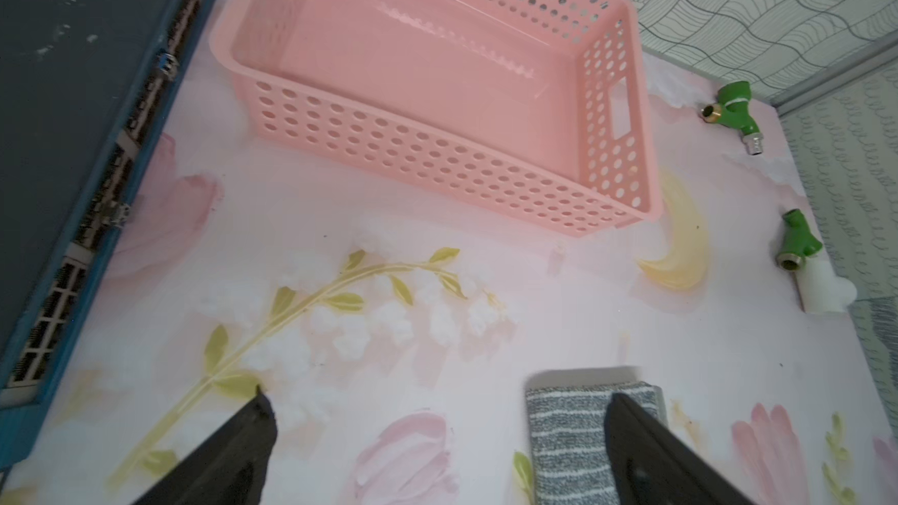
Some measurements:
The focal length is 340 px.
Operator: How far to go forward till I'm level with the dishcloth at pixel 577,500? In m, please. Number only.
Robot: 0.080
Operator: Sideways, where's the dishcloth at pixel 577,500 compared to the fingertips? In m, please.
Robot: right 0.103
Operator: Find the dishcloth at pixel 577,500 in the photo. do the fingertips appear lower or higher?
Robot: higher
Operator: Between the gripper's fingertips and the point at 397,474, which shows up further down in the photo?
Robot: the point at 397,474
